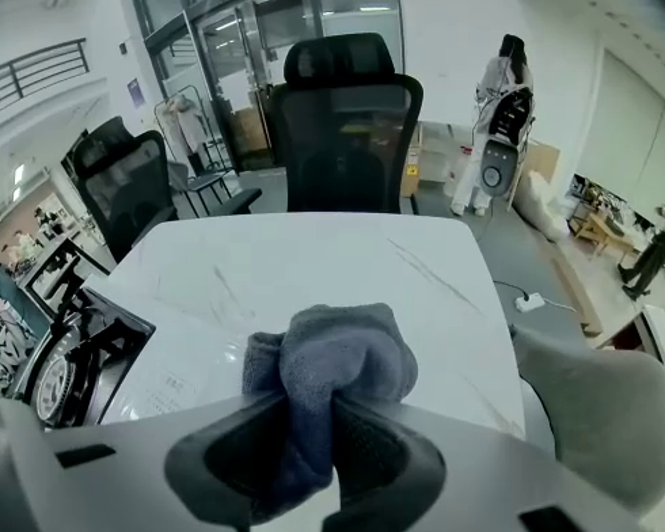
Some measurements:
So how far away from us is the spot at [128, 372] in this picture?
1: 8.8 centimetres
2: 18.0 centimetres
1
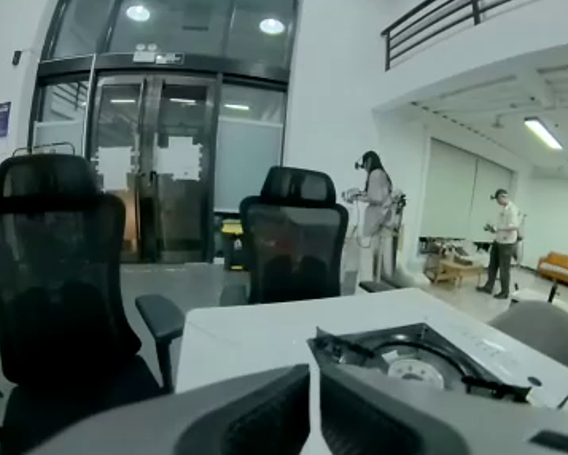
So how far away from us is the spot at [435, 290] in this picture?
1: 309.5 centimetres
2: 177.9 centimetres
1
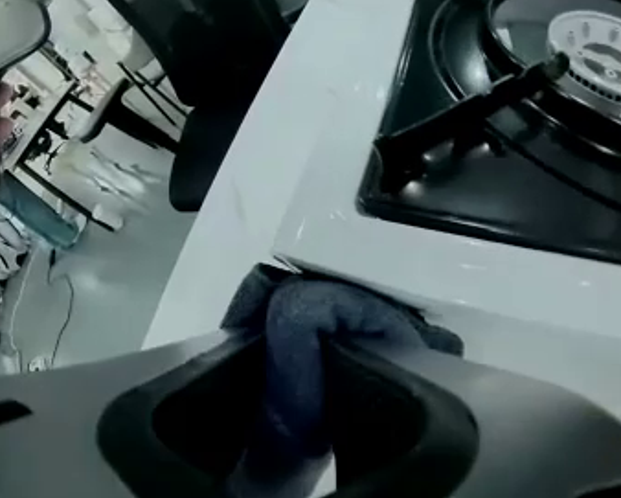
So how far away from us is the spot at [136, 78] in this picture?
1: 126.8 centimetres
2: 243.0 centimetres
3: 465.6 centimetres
1
